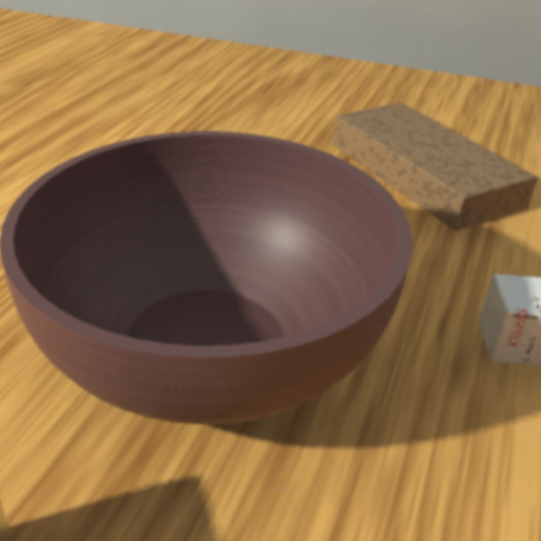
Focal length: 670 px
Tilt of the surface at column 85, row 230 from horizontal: 66°
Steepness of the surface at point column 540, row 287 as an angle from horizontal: 0°
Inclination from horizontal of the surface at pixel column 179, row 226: 53°
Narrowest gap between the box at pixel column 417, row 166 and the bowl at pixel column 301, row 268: 9.6 centimetres
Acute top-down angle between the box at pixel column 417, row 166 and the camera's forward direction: 32°
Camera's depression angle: 37°
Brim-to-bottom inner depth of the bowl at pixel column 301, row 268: 6.3 centimetres
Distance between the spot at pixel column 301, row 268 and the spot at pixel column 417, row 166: 12.5 centimetres
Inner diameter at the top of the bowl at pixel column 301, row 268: 14.3 centimetres
